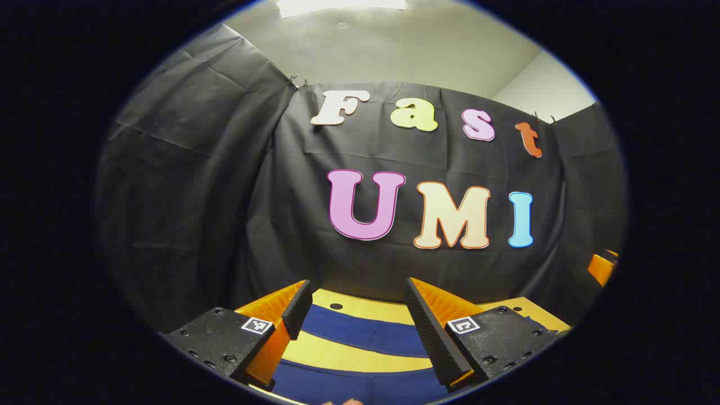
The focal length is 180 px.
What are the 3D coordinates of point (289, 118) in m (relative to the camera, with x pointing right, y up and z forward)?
(-0.261, 0.373, 0.572)

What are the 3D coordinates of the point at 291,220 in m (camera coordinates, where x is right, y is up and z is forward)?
(-0.226, -0.055, 0.567)

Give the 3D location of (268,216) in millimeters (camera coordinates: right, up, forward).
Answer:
(-319, -45, 578)

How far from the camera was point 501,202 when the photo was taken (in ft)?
1.44

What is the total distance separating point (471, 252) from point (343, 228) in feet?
1.33

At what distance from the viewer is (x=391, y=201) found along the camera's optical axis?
505mm

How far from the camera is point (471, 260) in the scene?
1.494 feet

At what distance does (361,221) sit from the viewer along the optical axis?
518 mm

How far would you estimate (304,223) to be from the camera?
555mm

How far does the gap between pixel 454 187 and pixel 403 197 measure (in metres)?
0.16

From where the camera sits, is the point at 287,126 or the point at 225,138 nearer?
the point at 225,138

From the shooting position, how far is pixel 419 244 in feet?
1.60

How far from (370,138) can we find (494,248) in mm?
563

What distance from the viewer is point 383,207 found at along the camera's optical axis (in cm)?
50.8

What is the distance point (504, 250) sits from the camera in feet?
1.41

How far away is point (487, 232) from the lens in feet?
1.46

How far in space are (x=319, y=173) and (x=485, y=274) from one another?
660 mm

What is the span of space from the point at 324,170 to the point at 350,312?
0.50 m

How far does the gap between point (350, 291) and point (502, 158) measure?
0.73 metres
